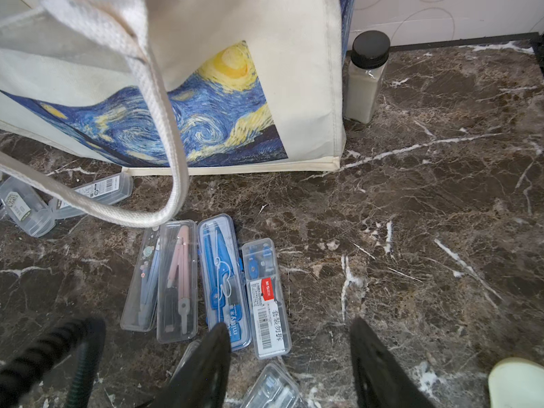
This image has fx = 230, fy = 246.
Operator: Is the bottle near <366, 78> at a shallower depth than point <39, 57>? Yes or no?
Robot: no
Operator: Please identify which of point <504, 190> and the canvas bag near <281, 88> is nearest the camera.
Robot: the canvas bag near <281, 88>
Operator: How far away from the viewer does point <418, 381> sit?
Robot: approximately 0.228 m
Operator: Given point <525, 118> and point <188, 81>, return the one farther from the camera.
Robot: point <525, 118>
